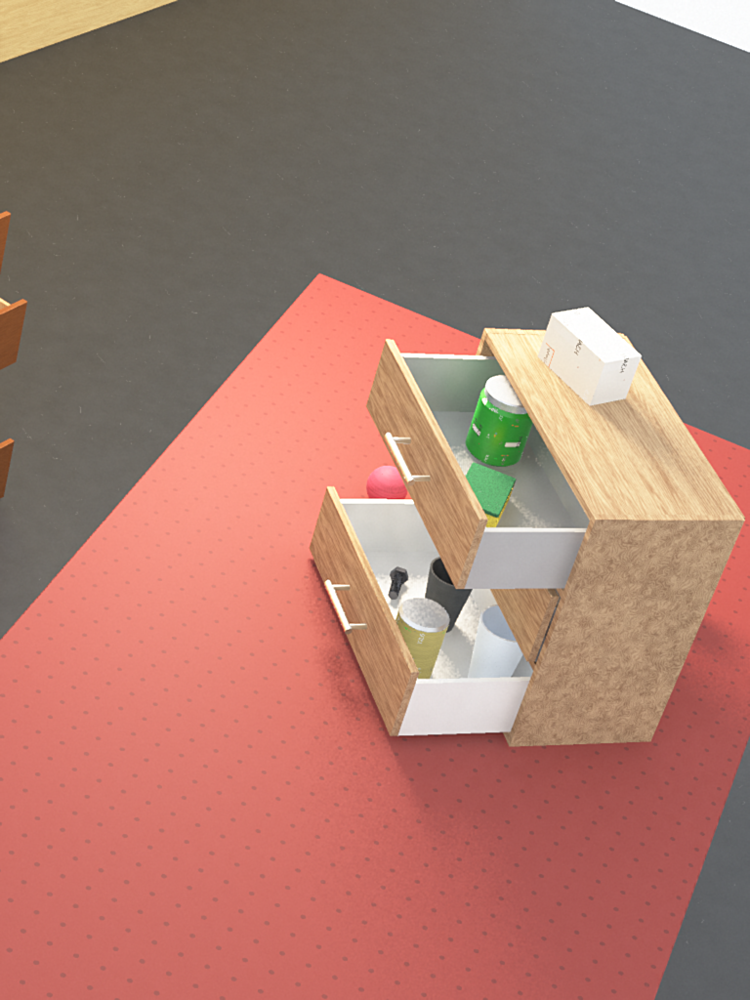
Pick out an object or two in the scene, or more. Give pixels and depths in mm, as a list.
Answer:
- ball (386,484): 3652 mm
- cup (494,646): 3307 mm

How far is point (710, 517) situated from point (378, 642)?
0.50 metres

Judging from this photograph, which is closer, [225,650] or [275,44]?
[225,650]

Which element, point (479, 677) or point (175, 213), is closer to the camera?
point (479, 677)

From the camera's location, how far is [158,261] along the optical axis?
5825mm

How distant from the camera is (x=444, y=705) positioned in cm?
324.0

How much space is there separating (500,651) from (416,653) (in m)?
0.12

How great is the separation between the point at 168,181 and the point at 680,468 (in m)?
3.19

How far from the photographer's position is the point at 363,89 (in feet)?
22.58

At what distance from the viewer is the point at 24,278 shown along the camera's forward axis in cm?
560.9

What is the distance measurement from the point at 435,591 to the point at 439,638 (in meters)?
0.13

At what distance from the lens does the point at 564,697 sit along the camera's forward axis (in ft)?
10.75

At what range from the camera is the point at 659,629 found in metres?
3.25

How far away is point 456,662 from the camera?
340.7 centimetres

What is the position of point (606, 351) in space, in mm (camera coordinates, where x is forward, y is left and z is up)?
(3278, -325, 209)

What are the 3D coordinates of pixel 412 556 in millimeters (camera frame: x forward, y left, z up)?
(3588, -58, -86)

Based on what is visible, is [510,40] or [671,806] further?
[510,40]

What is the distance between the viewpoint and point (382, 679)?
3270 mm
